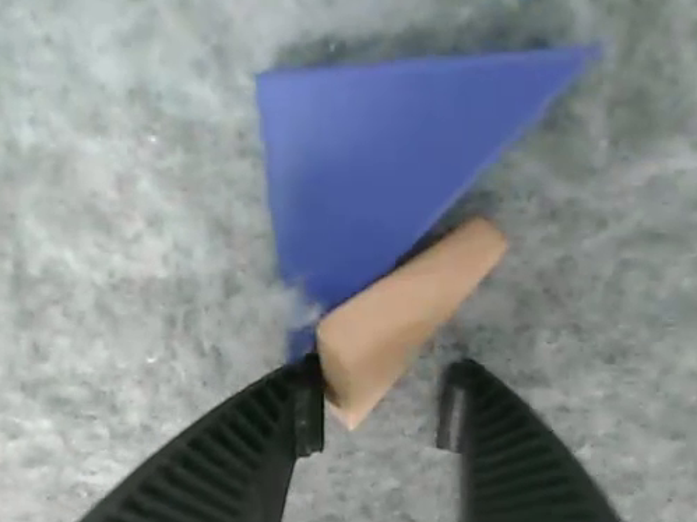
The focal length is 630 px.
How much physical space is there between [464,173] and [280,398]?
51mm

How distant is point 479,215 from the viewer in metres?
0.11

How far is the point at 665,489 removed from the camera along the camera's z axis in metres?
0.13

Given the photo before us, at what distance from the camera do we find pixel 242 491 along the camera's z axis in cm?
9.0

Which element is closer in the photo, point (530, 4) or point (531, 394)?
point (530, 4)

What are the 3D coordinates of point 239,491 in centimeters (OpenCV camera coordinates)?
(-1.6, 3.3, 9.0)

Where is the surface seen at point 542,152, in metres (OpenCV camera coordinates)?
(0.031, -0.018, 0.102)

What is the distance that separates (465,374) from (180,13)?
0.08 m

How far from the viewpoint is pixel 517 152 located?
10.2 centimetres

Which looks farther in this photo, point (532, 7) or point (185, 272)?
point (185, 272)

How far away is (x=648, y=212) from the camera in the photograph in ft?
0.34

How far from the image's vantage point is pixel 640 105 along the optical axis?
9.8 cm

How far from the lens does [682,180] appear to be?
10.2cm

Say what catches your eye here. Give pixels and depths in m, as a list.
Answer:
- blue triangle (386,165): 0.096 m

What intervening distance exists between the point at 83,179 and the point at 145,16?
0.03 m

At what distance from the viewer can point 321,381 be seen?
0.12 m

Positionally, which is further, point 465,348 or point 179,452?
point 465,348

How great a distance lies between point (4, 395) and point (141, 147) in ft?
0.20
